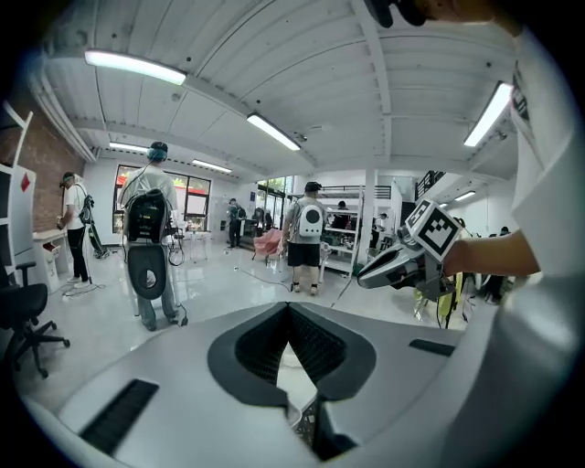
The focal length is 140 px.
pixel x=281, y=267 z distance from camera (centimeters) = 305
pixel x=338, y=126 z distance from camera (centimeters) = 197
pixel x=214, y=142 z distance from camera (centimeters) = 264
pixel x=258, y=283 z distance from camera (centimeters) = 224
